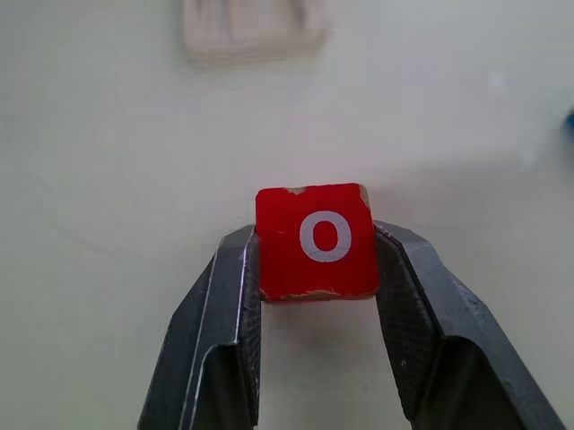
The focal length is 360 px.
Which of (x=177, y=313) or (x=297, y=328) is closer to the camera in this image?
(x=177, y=313)

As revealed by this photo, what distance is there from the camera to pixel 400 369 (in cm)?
7.3

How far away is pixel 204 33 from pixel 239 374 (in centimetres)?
15.7

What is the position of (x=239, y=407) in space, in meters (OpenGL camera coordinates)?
(-0.008, -0.036, -0.066)

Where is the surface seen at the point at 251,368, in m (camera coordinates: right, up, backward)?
(-0.006, -0.029, -0.066)

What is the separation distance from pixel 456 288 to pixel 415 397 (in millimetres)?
22

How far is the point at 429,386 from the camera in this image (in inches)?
2.47

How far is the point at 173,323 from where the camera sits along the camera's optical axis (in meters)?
0.063

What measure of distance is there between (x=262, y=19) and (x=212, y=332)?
15.6 centimetres

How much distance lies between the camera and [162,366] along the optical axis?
5.7 centimetres

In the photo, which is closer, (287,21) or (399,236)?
(399,236)

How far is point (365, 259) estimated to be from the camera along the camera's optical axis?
3.60 inches

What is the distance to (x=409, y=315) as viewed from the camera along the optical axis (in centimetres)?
6.8

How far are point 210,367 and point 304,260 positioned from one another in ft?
0.133

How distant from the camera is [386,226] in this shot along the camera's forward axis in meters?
0.094

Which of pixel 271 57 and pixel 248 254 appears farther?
pixel 271 57

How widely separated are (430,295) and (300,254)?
1.45 inches

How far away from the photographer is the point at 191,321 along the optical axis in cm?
6.3

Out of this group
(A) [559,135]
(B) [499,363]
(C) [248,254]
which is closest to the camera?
(B) [499,363]

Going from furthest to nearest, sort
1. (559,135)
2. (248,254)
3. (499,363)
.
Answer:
(559,135) > (248,254) > (499,363)

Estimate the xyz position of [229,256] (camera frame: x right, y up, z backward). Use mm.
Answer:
(-12, -9, -77)

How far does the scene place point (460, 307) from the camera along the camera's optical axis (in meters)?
0.062

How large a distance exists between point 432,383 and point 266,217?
0.056m
